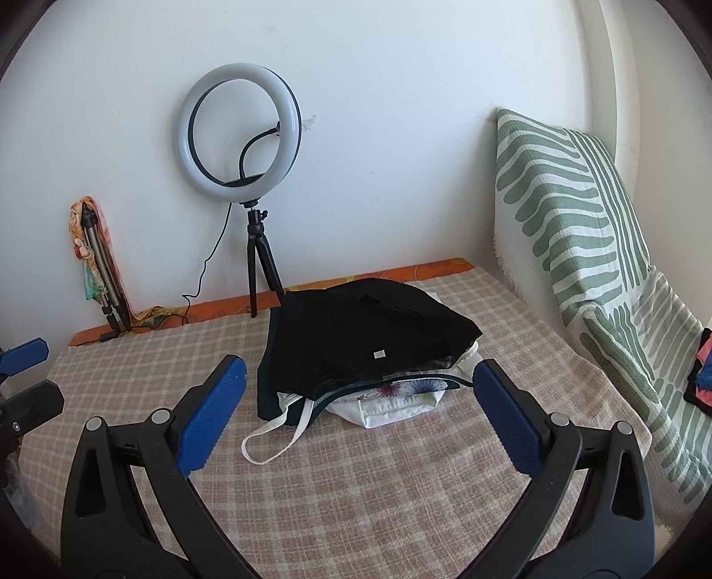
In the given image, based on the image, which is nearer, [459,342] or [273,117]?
[459,342]

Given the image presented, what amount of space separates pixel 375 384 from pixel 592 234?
0.531 meters

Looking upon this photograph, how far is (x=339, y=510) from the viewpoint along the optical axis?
23.4 centimetres

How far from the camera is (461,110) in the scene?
17.58 inches

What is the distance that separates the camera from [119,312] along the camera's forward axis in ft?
1.514

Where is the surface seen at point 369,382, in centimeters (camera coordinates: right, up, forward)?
(1.2, -10.9, 31.4)

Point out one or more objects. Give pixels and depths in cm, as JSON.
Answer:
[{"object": "green striped pillow", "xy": [569, 214], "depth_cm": 43.7}]

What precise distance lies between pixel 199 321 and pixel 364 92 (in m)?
0.551

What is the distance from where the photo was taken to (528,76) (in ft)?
1.328

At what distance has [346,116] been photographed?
1.398 ft

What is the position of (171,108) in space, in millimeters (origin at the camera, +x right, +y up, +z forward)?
(-332, 319, 333)

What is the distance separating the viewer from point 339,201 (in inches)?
20.25

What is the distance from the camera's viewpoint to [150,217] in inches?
17.00

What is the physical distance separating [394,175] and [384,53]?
245 mm

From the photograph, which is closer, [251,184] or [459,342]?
[459,342]

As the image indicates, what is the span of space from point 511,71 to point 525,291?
19.75 inches

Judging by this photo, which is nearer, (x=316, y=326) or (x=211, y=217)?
(x=316, y=326)

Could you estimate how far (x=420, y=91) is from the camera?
417 millimetres
